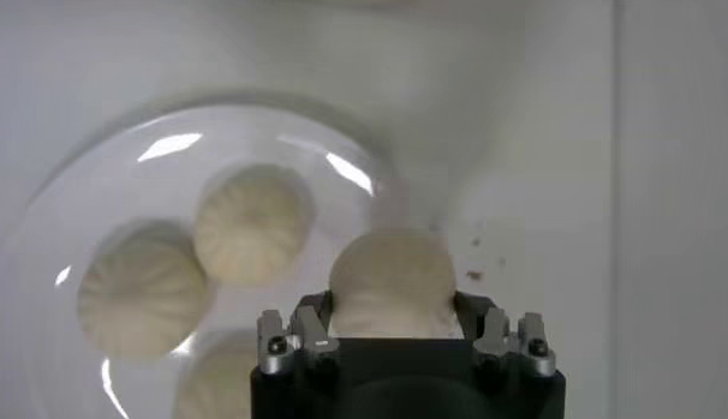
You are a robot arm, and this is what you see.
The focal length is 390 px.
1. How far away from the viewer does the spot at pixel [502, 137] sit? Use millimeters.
391
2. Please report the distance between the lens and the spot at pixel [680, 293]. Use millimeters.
318
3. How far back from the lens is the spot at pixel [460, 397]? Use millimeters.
125
